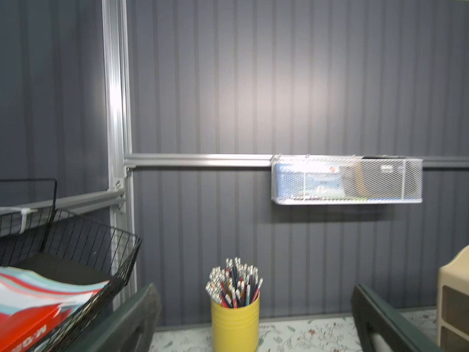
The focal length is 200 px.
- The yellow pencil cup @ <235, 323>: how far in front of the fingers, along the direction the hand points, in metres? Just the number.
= 0.183
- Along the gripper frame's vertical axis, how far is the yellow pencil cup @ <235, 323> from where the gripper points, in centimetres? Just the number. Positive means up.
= -34.9
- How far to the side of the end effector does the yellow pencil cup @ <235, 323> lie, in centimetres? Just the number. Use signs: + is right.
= -3.9
